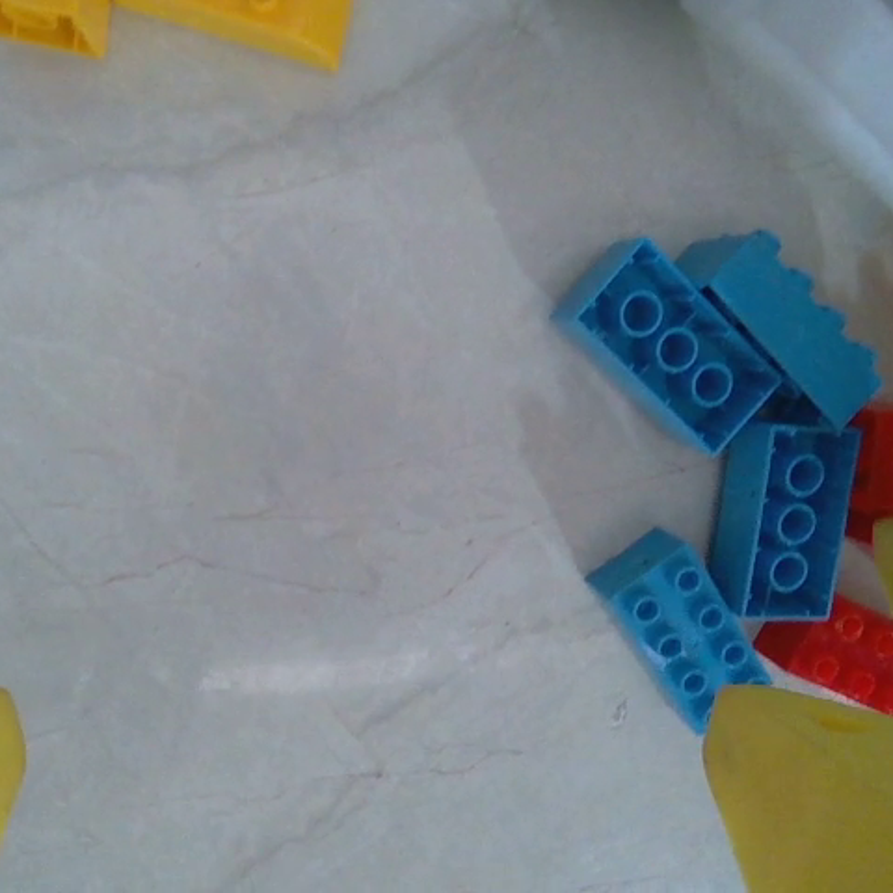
**Question:** Vertical direction only, in the image: which way is the light blue lego at [659, 594] from the white container at [875, 93], up or down?
**Answer:** down

**Question:** Which horizontal direction in the frame should the gripper slide to line up with the white container at [875, 93]?
**Answer:** right

**Question:** Which lateral direction should the end effector move to get clear of the light blue lego at [659, 594]?
**Answer:** left

